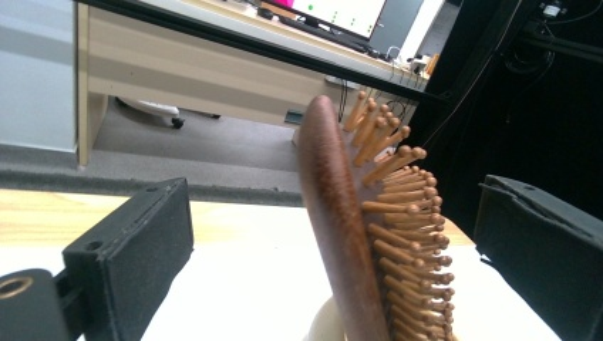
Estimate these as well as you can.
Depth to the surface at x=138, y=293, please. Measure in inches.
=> About 2.6 inches
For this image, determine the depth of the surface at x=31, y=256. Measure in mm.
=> About 235 millimetres
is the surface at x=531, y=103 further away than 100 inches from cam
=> No
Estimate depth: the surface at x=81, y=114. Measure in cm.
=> About 114.2 centimetres
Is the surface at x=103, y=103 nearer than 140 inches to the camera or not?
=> Yes
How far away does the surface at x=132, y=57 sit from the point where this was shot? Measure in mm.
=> About 1101 millimetres
